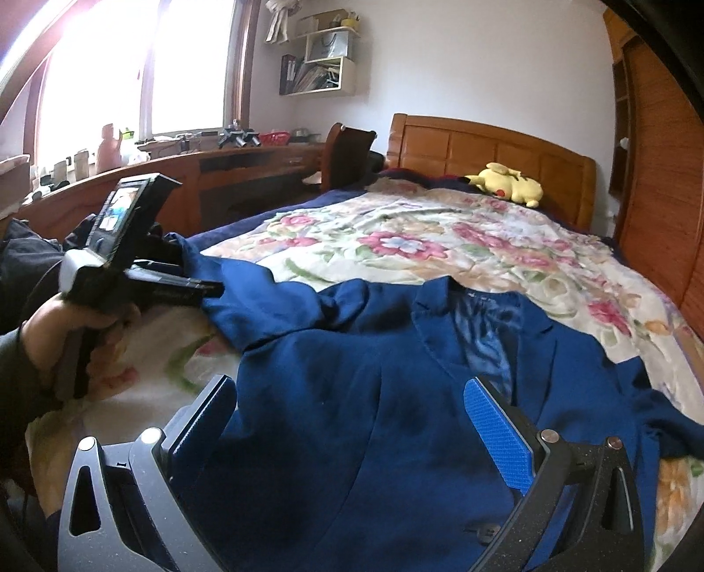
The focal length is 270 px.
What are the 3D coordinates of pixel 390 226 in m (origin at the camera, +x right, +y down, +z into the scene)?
(0.112, -0.203, 0.734)

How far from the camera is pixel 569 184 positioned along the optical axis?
3.726 ft

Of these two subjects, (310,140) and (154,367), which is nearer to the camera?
(154,367)

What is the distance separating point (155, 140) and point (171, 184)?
1.397m

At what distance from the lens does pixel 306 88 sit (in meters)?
1.507

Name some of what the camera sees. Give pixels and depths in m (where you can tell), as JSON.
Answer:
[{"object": "wooden slatted wall", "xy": [659, 197]}, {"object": "dark blue suit jacket", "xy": [395, 396], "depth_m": 0.202}, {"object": "floral bedspread", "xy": [417, 232], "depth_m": 0.696}, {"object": "yellow plush toy", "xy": [506, 185], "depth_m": 1.180}, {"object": "wooden desk", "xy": [220, 171], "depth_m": 1.063}, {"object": "button", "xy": [483, 532]}]

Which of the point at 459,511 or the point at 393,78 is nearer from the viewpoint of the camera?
the point at 459,511

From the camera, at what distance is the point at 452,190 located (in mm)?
1281

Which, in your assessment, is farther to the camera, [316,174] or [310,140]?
[310,140]

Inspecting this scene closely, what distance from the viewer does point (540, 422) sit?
192mm

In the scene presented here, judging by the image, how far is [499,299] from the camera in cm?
38.3

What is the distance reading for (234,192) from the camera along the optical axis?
123.0 cm

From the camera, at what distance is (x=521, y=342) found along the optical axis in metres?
0.300

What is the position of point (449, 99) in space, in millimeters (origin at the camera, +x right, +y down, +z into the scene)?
(641, -1297, 1321)

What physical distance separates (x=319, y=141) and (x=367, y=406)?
2.124 meters

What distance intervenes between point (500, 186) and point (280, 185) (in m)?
1.242

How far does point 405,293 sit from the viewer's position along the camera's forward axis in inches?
14.95

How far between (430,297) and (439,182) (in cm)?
121.2
